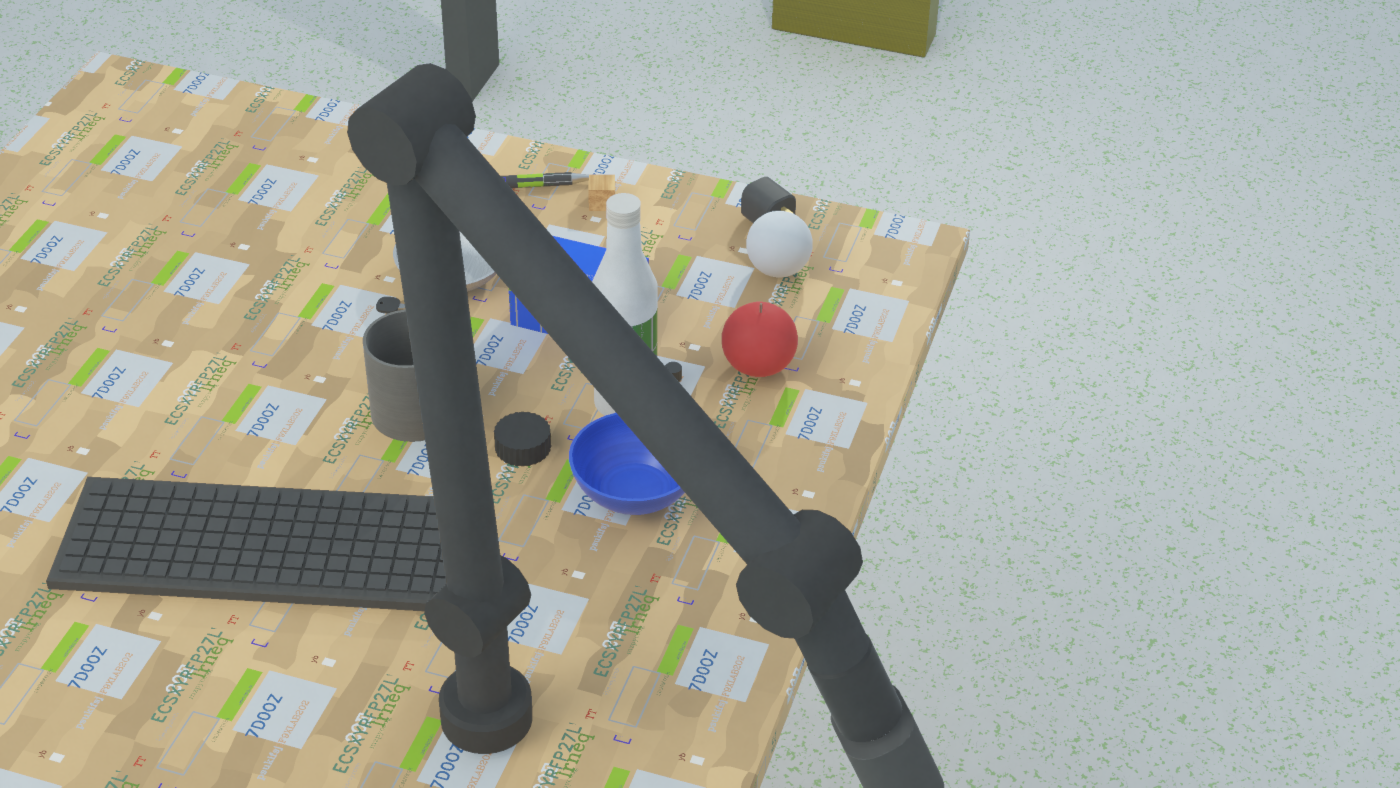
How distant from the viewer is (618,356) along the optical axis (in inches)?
55.21

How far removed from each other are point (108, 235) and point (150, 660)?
59.7 cm

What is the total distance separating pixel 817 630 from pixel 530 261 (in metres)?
0.30

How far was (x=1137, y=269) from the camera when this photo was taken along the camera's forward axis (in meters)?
3.30

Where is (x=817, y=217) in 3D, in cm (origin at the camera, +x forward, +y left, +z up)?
(232.7, -12.3, 18.5)

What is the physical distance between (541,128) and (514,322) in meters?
1.42

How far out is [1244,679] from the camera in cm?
270.2

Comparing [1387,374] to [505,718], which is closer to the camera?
[505,718]

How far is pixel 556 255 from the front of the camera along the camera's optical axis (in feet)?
4.64

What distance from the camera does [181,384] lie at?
211.6 cm

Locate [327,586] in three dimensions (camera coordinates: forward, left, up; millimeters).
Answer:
(1900, 318, -164)

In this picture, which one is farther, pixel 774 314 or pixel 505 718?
pixel 774 314

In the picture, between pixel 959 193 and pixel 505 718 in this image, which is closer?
pixel 505 718

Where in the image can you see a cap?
(522, 438)

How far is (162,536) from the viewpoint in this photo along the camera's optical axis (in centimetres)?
194.0

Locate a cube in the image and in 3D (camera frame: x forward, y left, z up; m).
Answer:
[600, 190], at (2.312, 0.103, 0.211)

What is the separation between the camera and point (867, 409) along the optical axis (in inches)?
82.78

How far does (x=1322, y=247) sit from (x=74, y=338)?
1953 millimetres

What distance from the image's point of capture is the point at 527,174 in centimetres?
235.4
